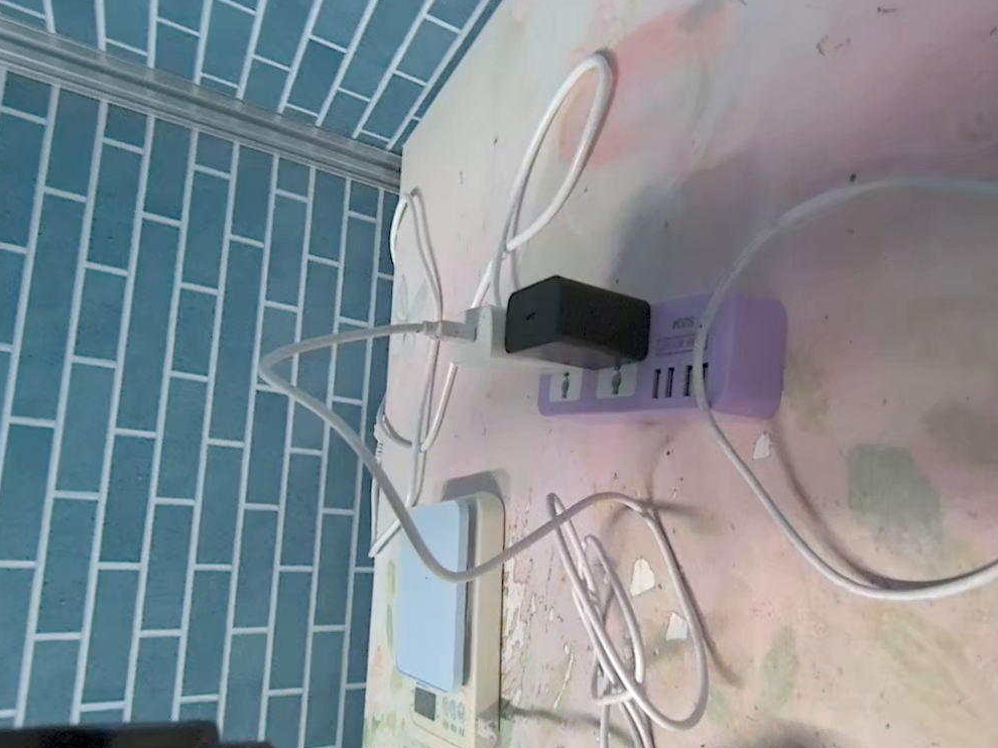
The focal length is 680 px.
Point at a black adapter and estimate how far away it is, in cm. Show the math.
Location: (570, 323)
Edges: (506, 311), (649, 335)
Size in the image = √((649 - 506)² + (335 - 311)²) = 145 px
Physical size ≈ 6.8 cm
Distance from the camera = focal length · physical size / size in the image = 680 · 6.8 / 145 = 31.9 cm
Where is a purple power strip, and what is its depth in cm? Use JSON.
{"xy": [650, 385], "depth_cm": 31.5}
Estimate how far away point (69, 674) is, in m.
0.644
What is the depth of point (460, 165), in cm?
65.0
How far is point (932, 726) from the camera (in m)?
0.221
